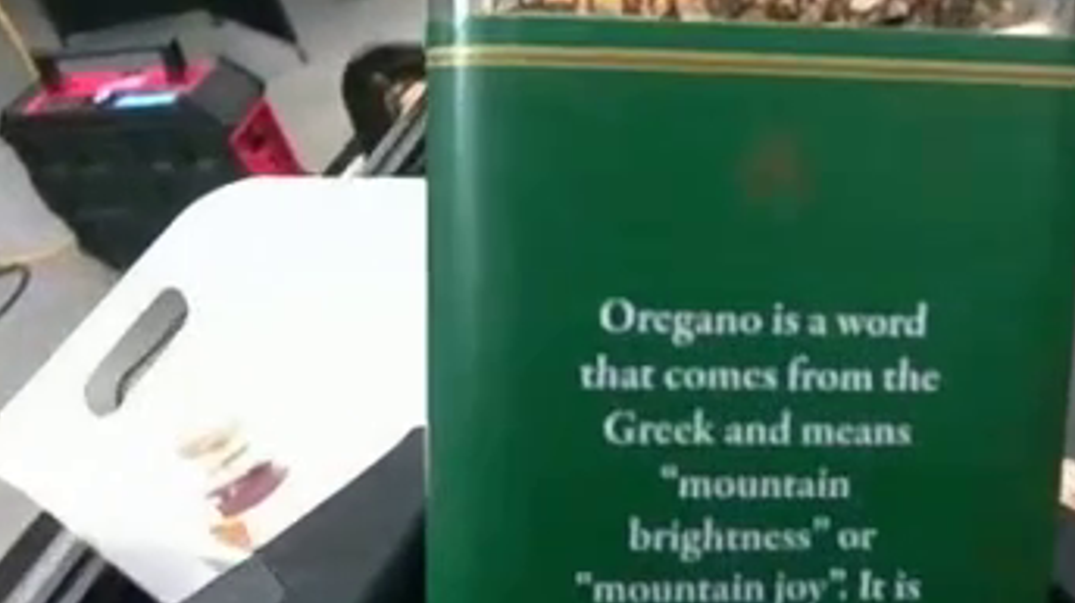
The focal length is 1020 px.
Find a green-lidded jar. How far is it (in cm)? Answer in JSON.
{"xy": [764, 51], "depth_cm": 6.3}
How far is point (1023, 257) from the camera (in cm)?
6.6
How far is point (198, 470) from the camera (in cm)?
30.9
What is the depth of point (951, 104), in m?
0.06
